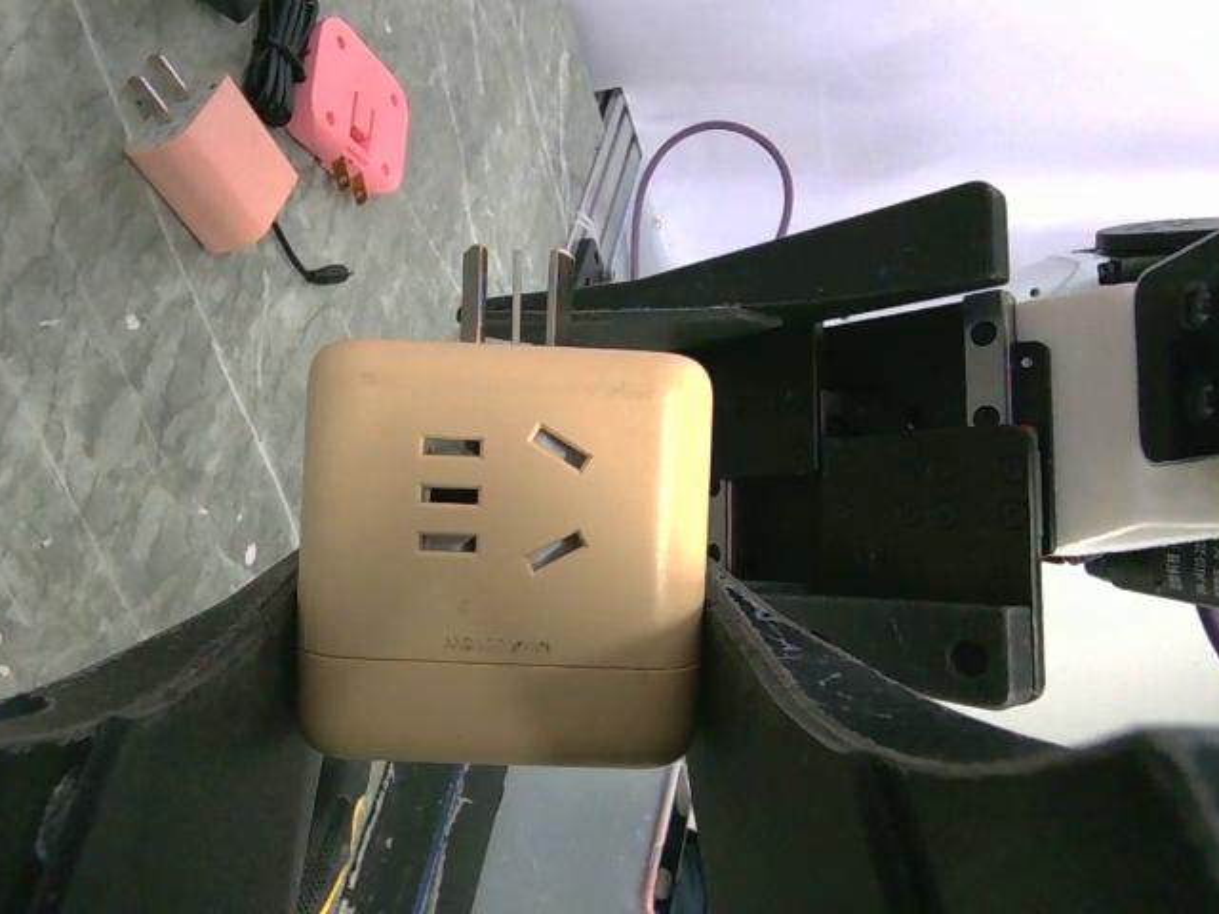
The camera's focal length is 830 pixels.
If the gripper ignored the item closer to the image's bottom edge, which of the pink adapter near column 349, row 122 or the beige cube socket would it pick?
the pink adapter
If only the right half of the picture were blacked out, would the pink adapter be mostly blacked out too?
no
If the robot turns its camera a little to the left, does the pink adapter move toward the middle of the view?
yes
